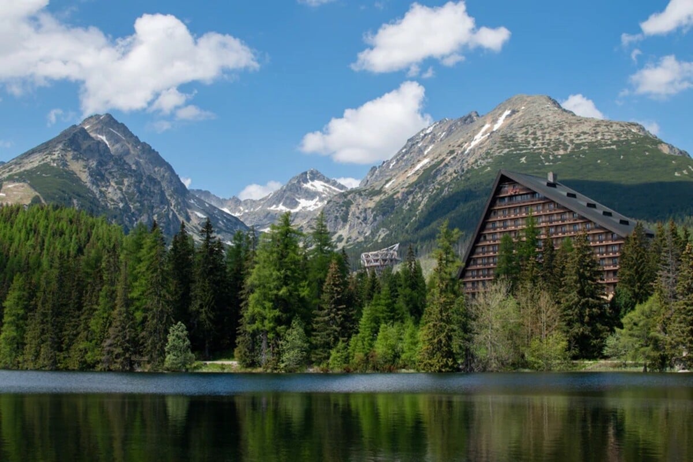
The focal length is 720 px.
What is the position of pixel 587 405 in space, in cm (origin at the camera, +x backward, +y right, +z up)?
(-4916, 1640, -1188)

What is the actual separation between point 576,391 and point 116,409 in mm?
36869

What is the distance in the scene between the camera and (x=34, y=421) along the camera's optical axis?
41188mm

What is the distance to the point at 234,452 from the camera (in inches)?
1209

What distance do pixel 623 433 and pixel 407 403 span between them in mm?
19244

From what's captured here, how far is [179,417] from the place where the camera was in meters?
44.0

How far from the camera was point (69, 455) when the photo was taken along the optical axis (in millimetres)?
29406

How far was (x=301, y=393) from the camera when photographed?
63688 mm

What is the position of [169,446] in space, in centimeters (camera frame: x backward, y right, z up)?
(-3253, -797, -968)

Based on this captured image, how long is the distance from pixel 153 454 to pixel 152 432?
7373 millimetres

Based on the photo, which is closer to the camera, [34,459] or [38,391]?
[34,459]

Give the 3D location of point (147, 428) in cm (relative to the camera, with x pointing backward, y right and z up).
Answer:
(-3850, -1060, -1054)

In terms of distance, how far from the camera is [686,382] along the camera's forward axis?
69438mm

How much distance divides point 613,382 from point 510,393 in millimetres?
19366

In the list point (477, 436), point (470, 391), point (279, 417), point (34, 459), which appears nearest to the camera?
point (34, 459)

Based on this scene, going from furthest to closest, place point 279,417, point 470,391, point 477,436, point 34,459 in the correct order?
point 470,391, point 279,417, point 477,436, point 34,459

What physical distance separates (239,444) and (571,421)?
18836 millimetres

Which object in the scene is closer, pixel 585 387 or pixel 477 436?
pixel 477 436

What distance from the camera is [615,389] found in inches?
2498

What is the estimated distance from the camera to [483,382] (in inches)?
2953

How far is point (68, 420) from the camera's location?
42.0m

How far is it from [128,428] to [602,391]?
4015cm

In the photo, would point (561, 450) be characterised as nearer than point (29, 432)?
Yes
